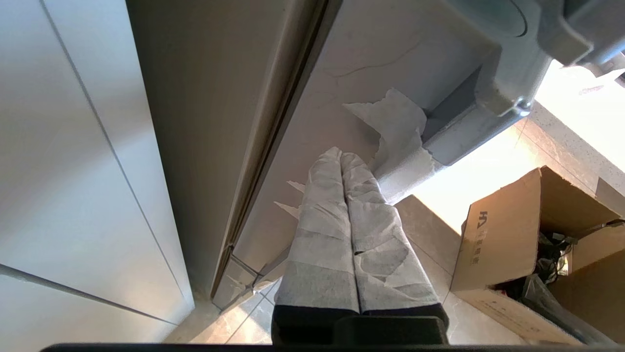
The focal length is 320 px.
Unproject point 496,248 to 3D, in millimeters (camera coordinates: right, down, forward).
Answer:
(678, 255, 1164)

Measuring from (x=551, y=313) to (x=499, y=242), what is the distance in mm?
265

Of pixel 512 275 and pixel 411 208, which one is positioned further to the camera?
pixel 411 208

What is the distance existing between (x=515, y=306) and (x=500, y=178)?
0.821 m

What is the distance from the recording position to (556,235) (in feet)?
4.545

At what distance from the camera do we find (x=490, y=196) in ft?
4.394

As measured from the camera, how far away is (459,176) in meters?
1.591

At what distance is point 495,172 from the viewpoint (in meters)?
1.650

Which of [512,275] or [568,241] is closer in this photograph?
[512,275]

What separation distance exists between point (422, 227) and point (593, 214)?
66.8cm

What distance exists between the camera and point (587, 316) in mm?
1066

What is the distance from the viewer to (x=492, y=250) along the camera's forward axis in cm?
118.2

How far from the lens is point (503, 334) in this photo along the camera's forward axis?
1.183 m

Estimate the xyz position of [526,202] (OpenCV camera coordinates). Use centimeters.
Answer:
(76.1, 8.3, 112.3)

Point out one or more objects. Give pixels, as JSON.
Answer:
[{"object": "fridge drawer", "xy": [342, 83]}, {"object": "tape scraps", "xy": [395, 121]}]

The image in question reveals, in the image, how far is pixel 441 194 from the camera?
1.520 meters

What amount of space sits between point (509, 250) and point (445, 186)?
49.3cm
